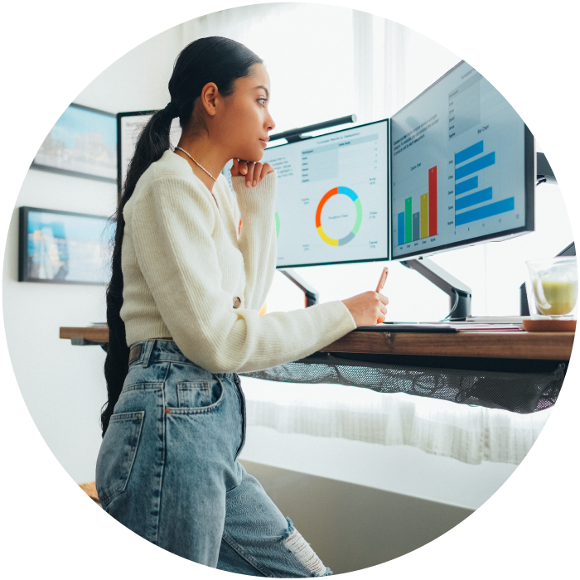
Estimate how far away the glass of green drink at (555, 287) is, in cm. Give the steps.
Opposite edges: (556, 257), (556, 318)
Actual size: about 8.4 cm
Size in pixels = 318 - 257 = 61 px
Focal length: about 460 px
Distance from the camera = focal length * actual size / size in pixels = 460 * 8.4 / 61 = 63.3 cm
